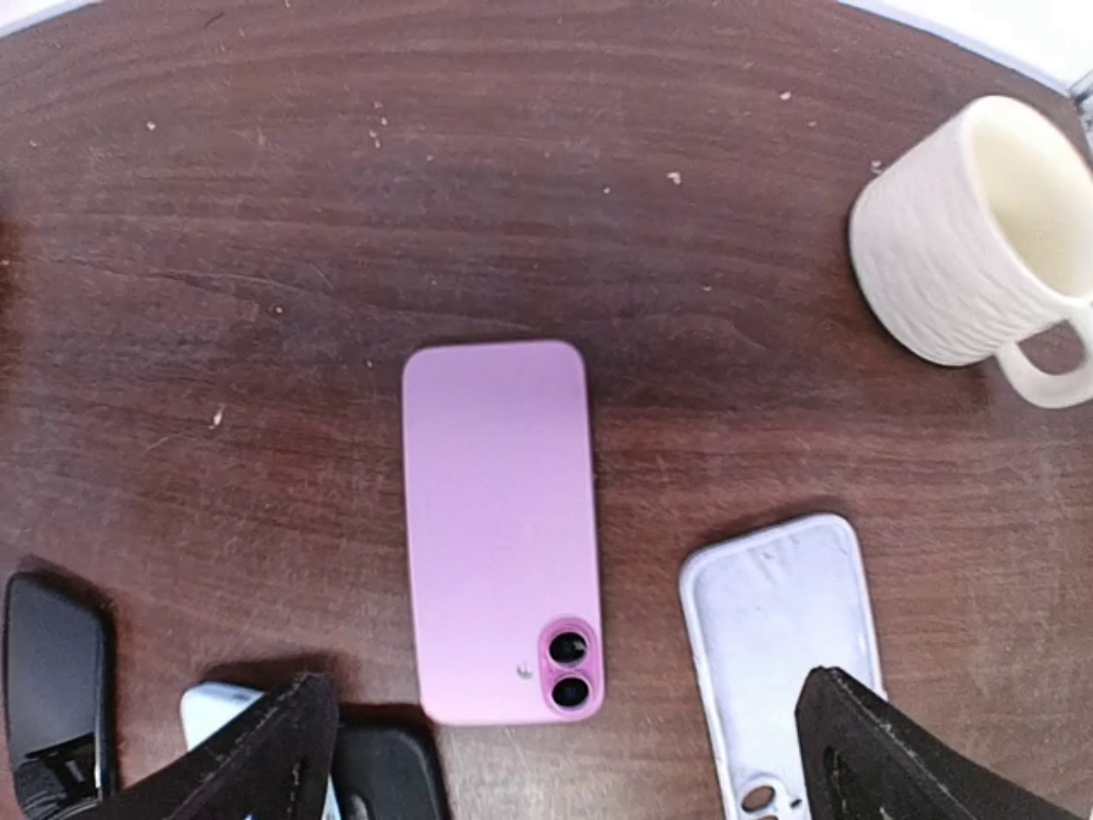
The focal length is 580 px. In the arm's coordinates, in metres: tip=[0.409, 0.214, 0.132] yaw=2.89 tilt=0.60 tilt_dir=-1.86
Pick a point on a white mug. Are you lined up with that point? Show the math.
White mug: at (974, 231)
Spot straight below the gripper: (556, 610)
Error right in the picture ≈ 0.148 m
Error up in the picture ≈ 0.124 m
Picture right, in the arm's axes = (cos(yaw), sin(yaw)) = (cos(2.89), sin(2.89)) = (-0.969, 0.249)
Picture up, in the arm's axes = (-sin(yaw), cos(yaw)) = (-0.249, -0.969)
Move = error right × picture right + error up × picture up = 0.148 × (-0.969, 0.249) + 0.124 × (-0.249, -0.969) = (-0.174, -0.083) m
New position = tip + move = (0.409, 0.214) + (-0.174, -0.083) = (0.235, 0.131) m
Distance to move = √((-0.174)² + (-0.083)²) = 0.193 m
Lined up (within 0.02 m)? 0.193 ≥ 0.02, so no
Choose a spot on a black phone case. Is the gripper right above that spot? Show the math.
Black phone case: at (388, 778)
Spot straight below the gripper: (556, 610)
Error right in the picture ≈ -0.066 m
Error up in the picture ≈ -0.071 m
Picture right, in the arm's axes = (cos(yaw), sin(yaw)) = (cos(2.89), sin(2.89)) = (-0.969, 0.249)
Picture up, in the arm's axes = (-sin(yaw), cos(yaw)) = (-0.249, -0.969)
Move = error right × picture right + error up × picture up = -0.066 × (-0.969, 0.249) + (-0.071) × (-0.249, -0.969) = (0.082, 0.052) m
New position = tip + move = (0.409, 0.214) + (0.082, 0.052) = (0.491, 0.266) m
Distance to move = √(0.082² + 0.052²) = 0.097 m
Lined up (within 0.02 m)? 0.097 ≥ 0.02, so no
